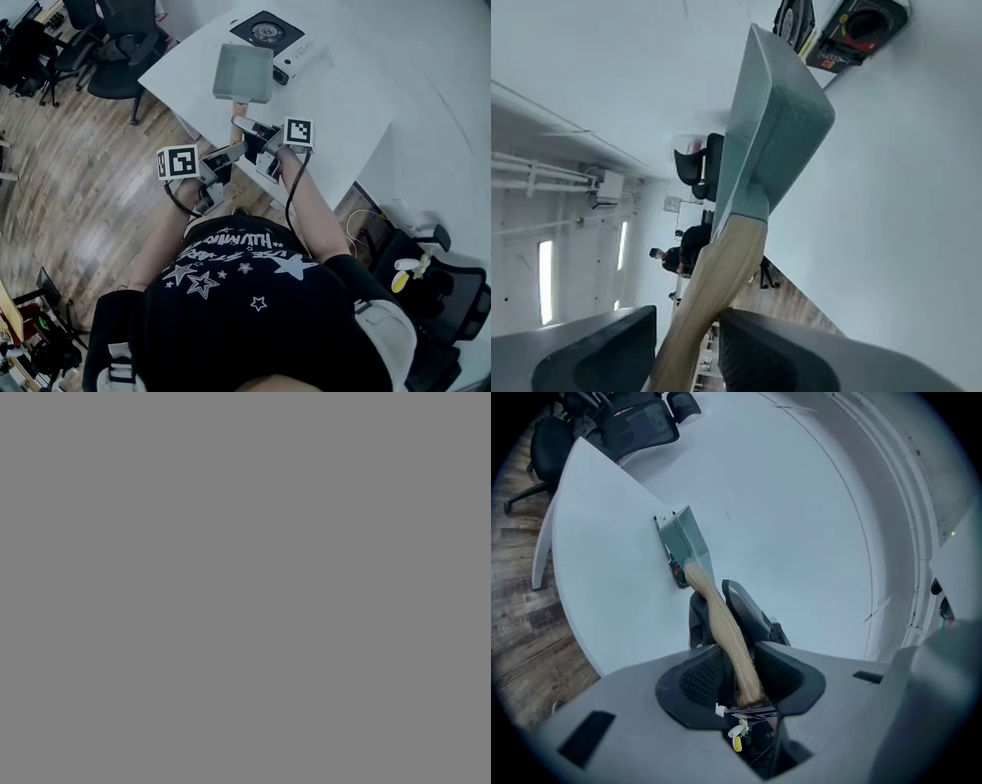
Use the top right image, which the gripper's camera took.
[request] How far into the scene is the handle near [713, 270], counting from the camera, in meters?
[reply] 0.098
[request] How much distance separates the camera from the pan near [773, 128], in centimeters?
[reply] 9.1
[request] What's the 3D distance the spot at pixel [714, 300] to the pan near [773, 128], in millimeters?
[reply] 88
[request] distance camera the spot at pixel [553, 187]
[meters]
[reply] 1.904
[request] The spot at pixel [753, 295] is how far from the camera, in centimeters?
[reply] 315.4
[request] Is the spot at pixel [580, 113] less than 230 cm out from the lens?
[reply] Yes.
